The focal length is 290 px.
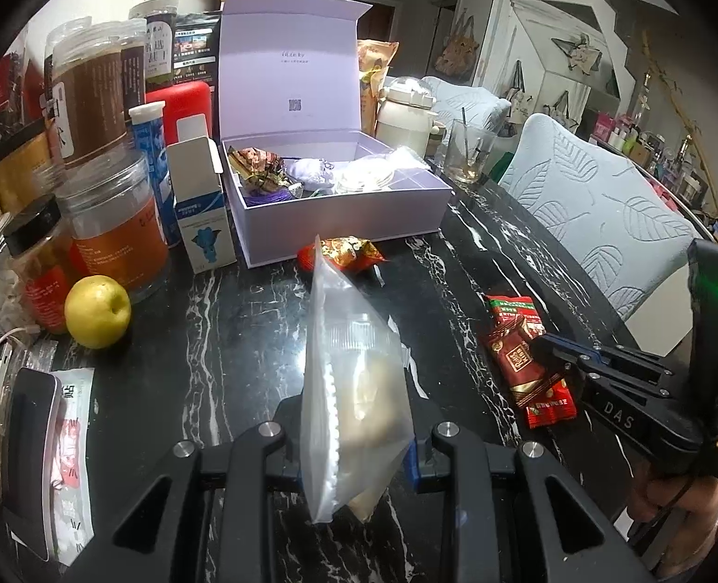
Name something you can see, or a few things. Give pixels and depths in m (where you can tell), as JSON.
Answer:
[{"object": "black marble table", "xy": [226, 321], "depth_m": 0.197}, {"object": "dark red snack packet", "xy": [520, 363], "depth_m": 0.186}, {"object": "yellow apple", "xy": [98, 310]}, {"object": "open lilac gift box", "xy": [338, 214], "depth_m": 0.247}, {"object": "phone", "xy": [30, 456]}, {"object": "clear plastic packet", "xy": [352, 382]}]

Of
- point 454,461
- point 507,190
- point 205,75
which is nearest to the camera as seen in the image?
point 454,461

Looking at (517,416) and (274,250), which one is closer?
(517,416)

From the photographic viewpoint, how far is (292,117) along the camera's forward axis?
359 millimetres

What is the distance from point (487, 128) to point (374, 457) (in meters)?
0.752

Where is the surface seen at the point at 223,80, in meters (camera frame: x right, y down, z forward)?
(-0.187, -0.298, 0.286)

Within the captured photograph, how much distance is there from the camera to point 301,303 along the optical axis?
0.221 meters

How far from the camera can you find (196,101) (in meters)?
0.214

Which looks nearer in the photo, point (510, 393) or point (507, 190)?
point (510, 393)

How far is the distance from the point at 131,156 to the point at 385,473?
0.249 meters

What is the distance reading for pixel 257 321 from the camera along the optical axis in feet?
0.663

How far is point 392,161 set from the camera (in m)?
0.341

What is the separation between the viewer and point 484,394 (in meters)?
0.185

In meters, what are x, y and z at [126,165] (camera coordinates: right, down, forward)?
(-0.165, -0.092, 0.139)

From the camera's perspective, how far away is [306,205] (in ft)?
0.740

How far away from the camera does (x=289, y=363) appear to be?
0.598 feet

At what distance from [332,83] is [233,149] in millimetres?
193

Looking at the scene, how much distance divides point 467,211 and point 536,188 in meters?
0.248
